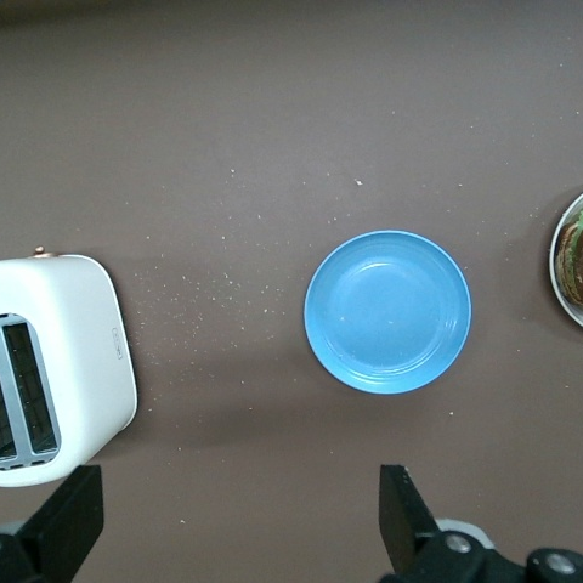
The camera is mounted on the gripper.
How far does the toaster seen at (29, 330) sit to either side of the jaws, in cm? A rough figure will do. About 22 centimeters to the left.
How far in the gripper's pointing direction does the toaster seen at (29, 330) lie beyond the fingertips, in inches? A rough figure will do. Close to 11 inches.
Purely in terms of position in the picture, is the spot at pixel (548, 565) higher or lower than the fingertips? In the picture, the spot at pixel (548, 565) appears lower than the fingertips.
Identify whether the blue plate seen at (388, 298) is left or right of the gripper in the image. Looks like right.
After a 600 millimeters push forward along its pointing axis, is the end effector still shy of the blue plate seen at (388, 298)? No
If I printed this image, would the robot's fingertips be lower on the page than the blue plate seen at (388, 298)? Yes.
